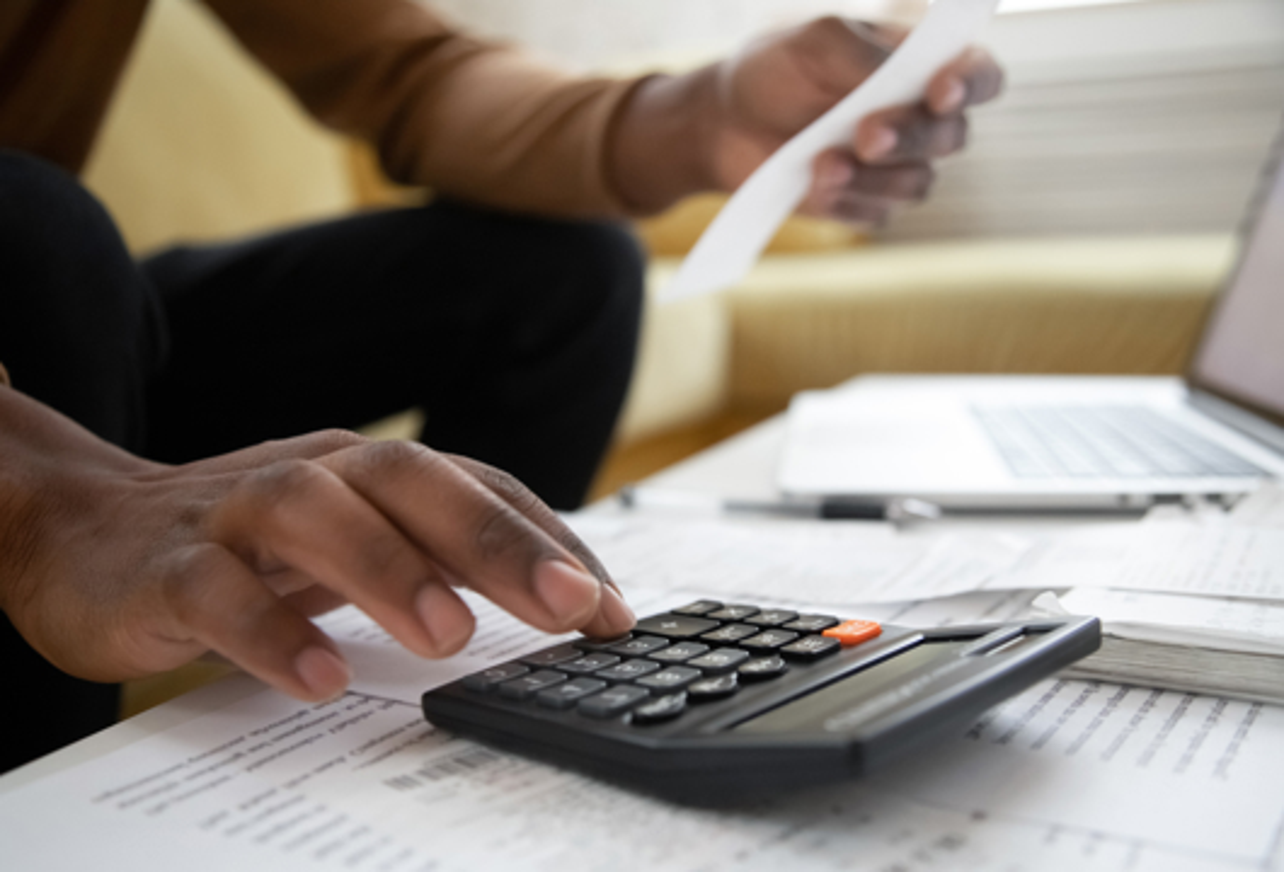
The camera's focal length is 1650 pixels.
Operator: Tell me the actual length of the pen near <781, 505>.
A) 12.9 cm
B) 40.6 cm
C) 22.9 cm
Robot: A
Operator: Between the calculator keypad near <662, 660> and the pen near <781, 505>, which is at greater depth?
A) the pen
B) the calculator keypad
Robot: A
